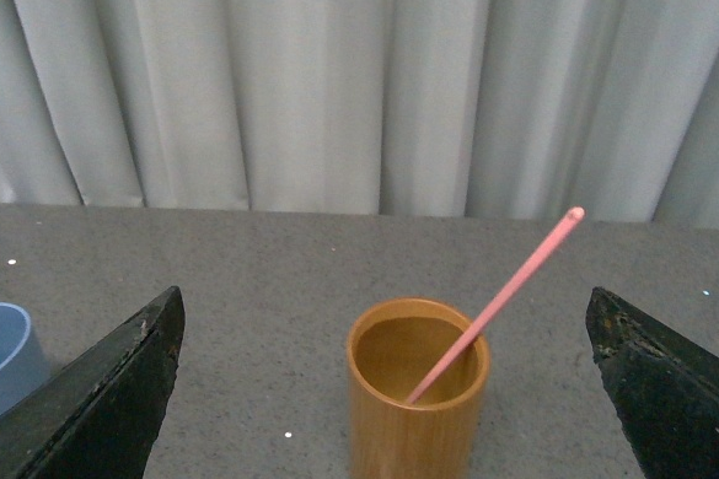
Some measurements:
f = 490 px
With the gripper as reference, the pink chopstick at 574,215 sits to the right.
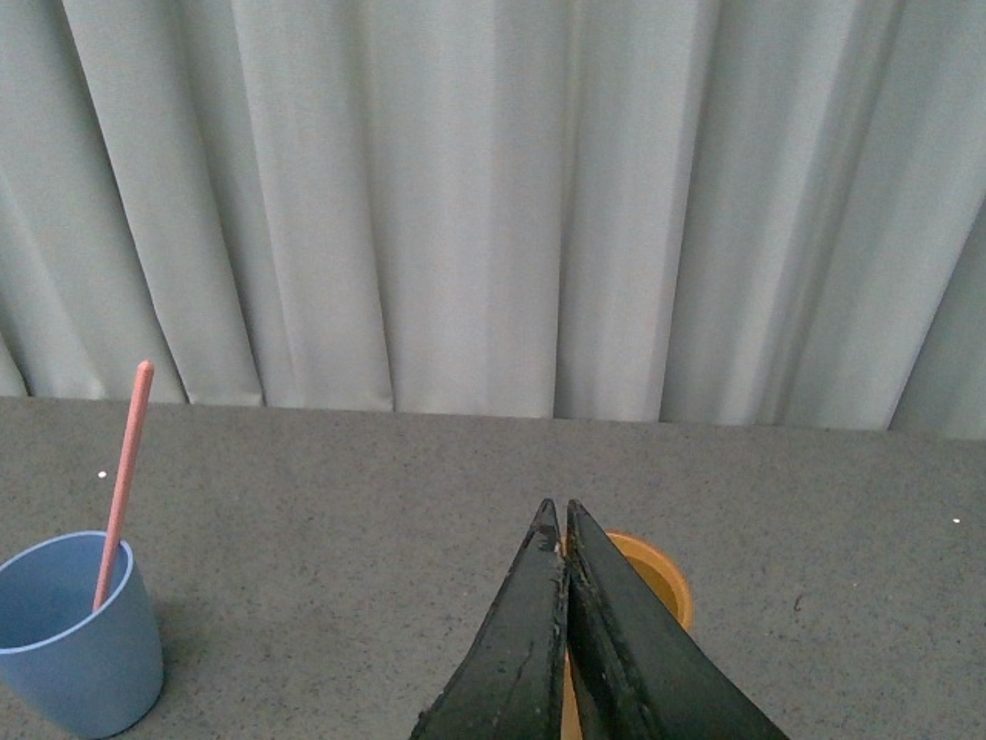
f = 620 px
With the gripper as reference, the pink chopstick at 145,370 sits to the left.
